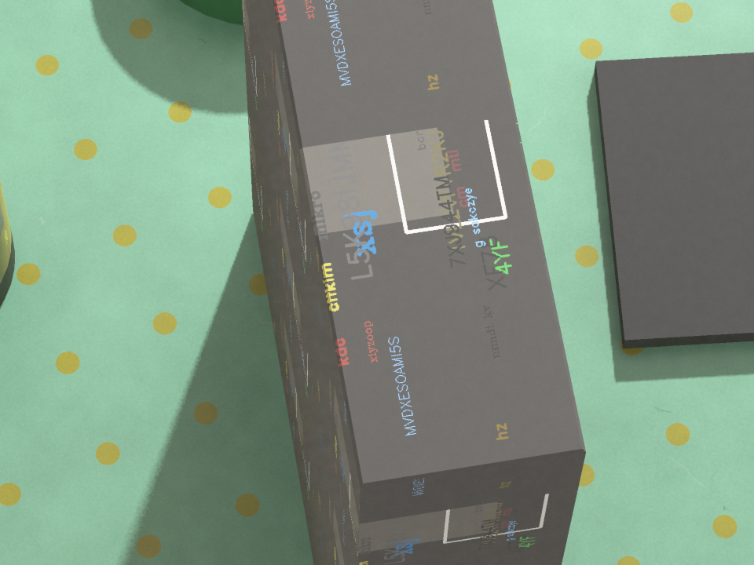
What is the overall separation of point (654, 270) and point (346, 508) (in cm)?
29.0

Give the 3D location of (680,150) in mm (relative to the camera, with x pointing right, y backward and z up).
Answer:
(103, -1129, 45)

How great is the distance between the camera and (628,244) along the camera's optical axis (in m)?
1.116

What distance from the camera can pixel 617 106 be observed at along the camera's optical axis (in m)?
1.135

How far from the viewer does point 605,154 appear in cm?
112.9

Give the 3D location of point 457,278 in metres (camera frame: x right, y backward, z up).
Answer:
(0.019, -0.800, 0.001)

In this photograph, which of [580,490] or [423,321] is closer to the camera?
[423,321]

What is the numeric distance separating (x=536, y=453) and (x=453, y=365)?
0.096ft

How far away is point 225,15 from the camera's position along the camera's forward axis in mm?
1150

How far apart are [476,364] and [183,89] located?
374 millimetres

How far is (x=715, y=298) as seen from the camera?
1109 mm

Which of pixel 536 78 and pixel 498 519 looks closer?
pixel 498 519

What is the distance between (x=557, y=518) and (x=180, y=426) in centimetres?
29.1

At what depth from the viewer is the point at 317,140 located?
0.813m

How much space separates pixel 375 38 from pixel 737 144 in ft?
1.083

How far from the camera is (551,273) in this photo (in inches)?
44.09

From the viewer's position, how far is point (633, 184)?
1.124 m

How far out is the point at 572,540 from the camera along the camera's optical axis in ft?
3.557

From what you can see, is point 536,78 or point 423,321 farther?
point 536,78

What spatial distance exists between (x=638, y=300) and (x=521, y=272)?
312mm

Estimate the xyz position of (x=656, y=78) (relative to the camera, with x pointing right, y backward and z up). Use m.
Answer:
(0.096, -1.139, 0.070)
